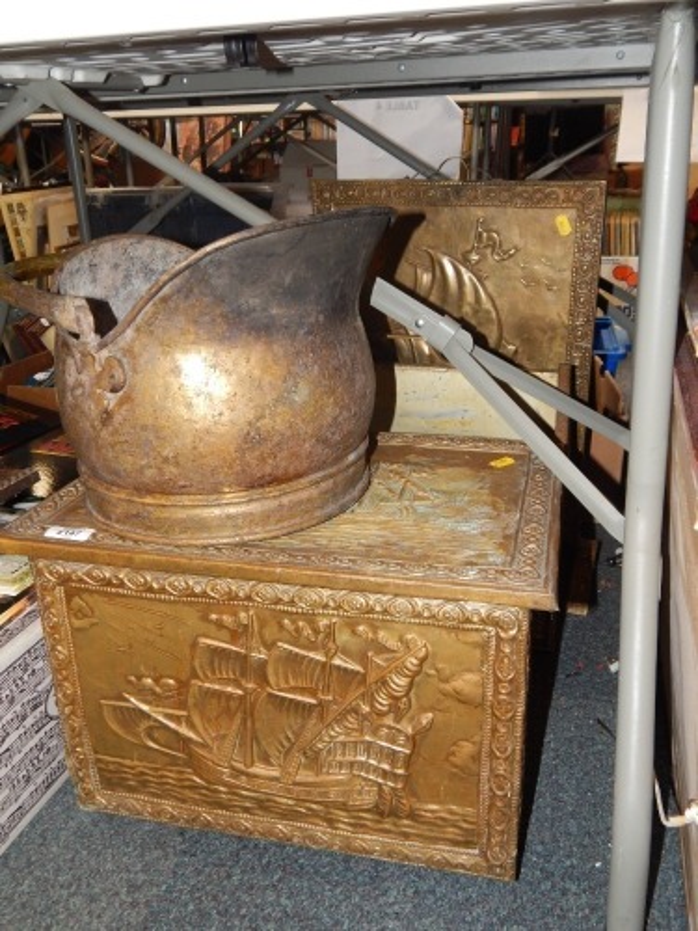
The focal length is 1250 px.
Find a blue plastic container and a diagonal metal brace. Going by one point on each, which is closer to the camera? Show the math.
Blue plastic container: at (609, 343), depth ≈ 199.5 cm
Diagonal metal brace: at (494, 395), depth ≈ 103.3 cm
Compare the depths: 103.3 < 199.5
Closer to the camera: diagonal metal brace
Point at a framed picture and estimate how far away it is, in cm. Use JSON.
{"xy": [488, 263], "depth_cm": 152.9}
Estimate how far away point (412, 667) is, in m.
1.030
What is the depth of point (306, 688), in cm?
106.4
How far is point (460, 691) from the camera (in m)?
1.030
